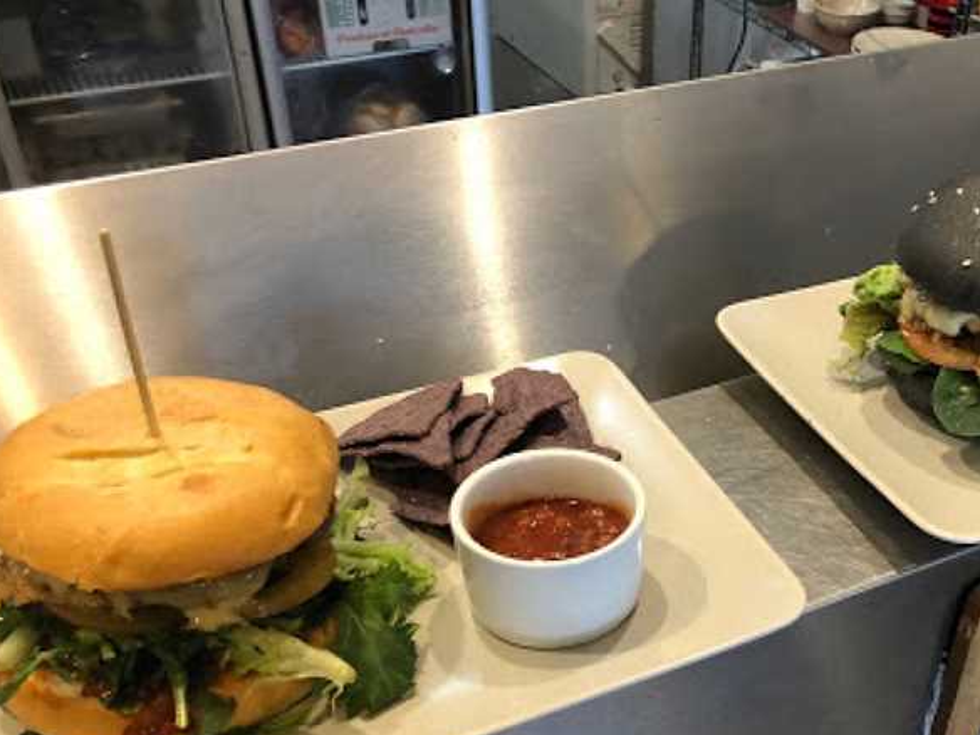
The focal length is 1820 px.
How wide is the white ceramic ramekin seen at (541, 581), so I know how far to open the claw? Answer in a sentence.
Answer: Width-wise, the white ceramic ramekin seen at (541, 581) comes in at 6.3 centimetres.
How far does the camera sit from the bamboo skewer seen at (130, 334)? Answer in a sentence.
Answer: The camera is separated from the bamboo skewer seen at (130, 334) by 52.8 centimetres.
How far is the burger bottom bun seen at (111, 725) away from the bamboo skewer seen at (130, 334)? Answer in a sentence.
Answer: The burger bottom bun seen at (111, 725) and the bamboo skewer seen at (130, 334) are 11.4 centimetres apart.
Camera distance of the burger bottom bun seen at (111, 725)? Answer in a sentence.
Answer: From where the picture was taken, the burger bottom bun seen at (111, 725) is about 53.4 centimetres away.
